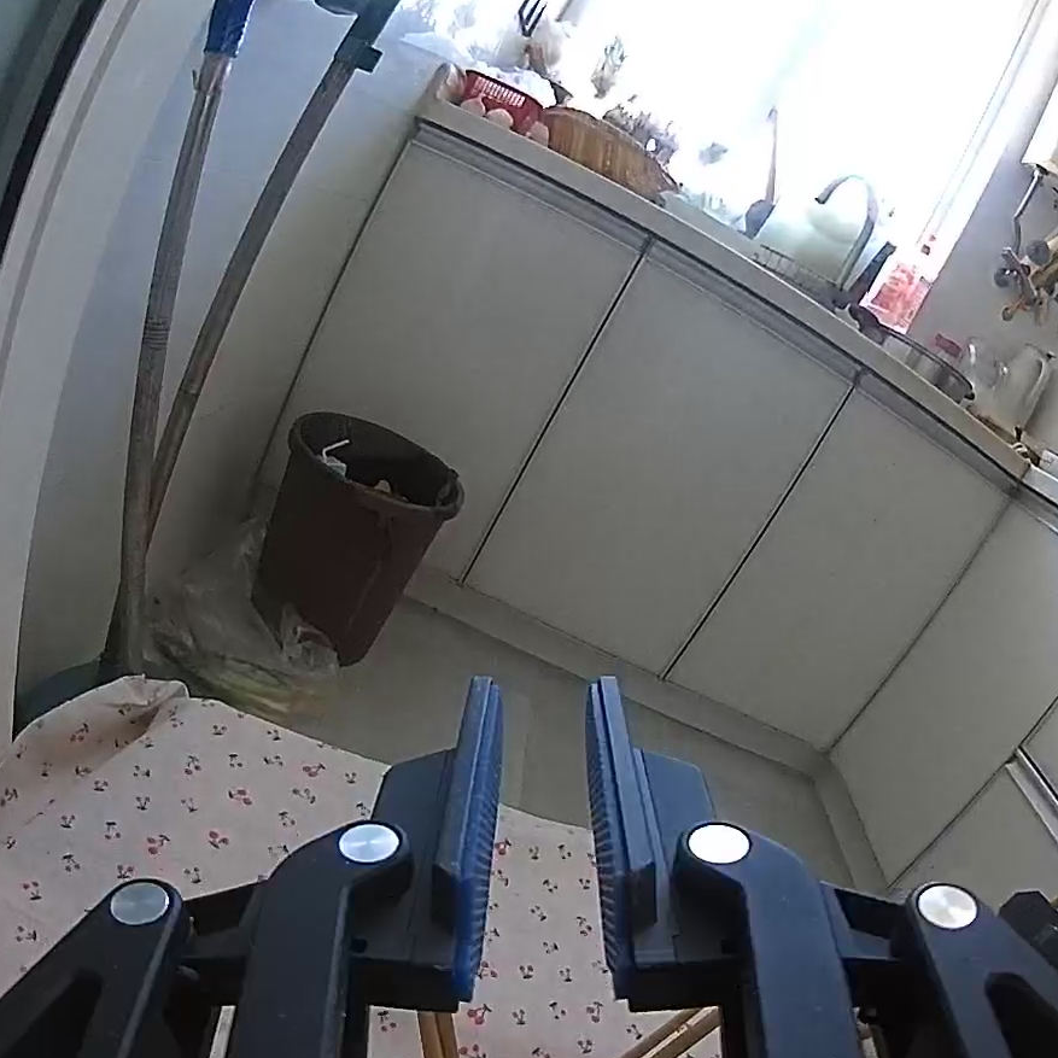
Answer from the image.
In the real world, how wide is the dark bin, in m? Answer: 0.210m
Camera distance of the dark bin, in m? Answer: 0.942m
